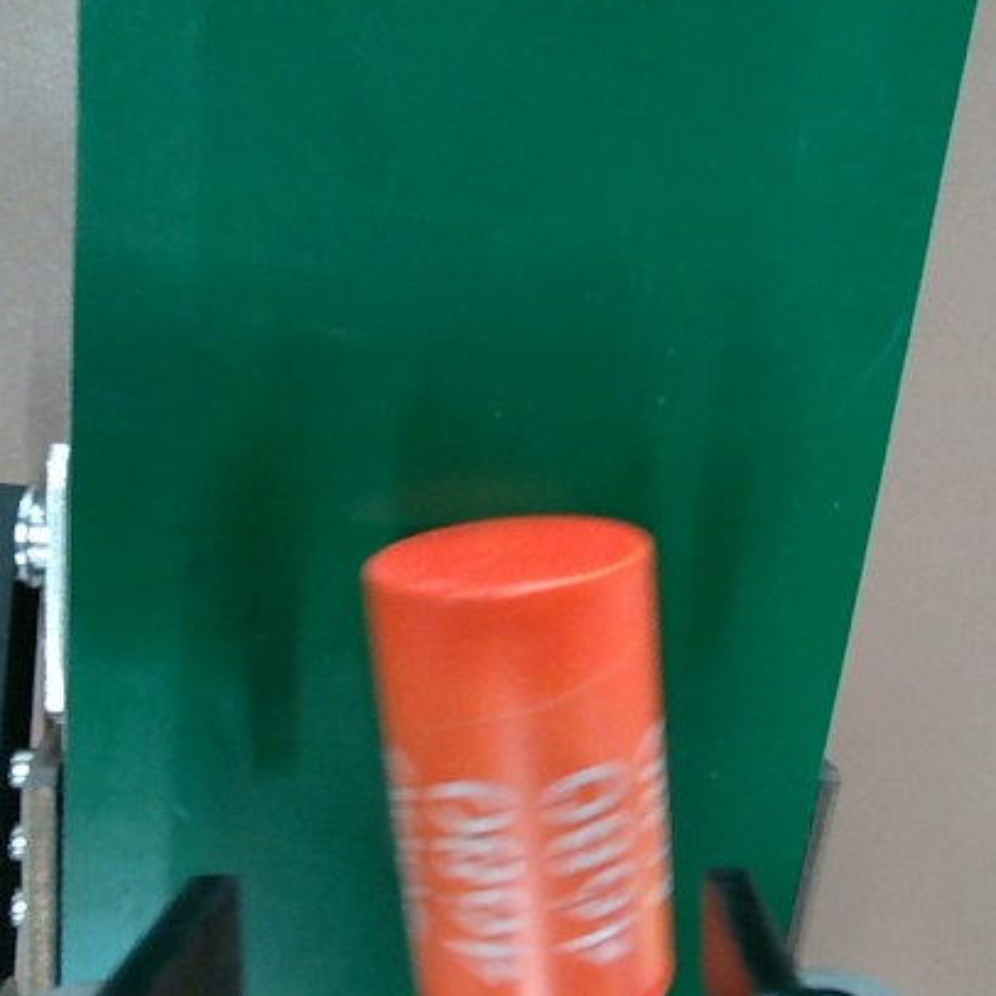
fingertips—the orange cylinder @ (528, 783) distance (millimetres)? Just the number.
33
